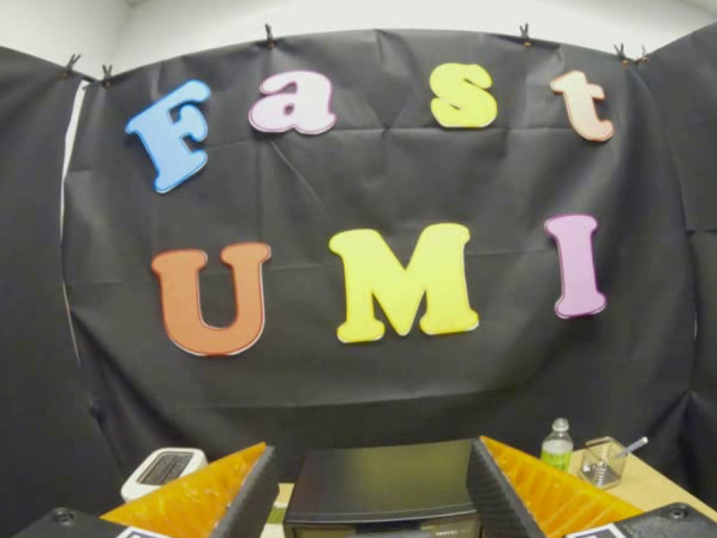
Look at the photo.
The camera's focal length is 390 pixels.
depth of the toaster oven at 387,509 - 423 mm.
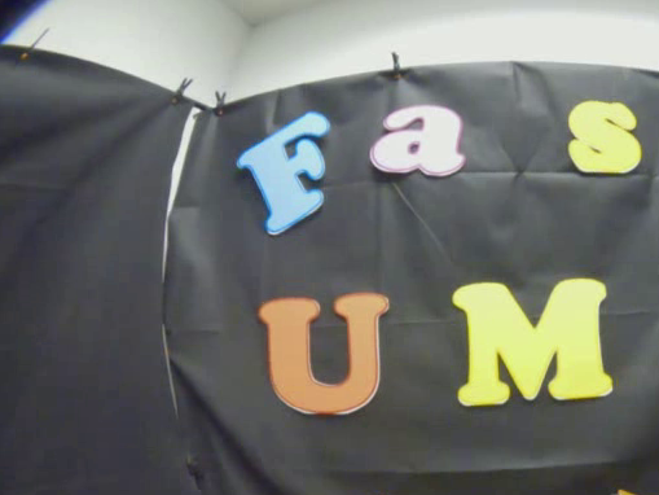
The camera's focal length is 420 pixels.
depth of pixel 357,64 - 1265 mm.
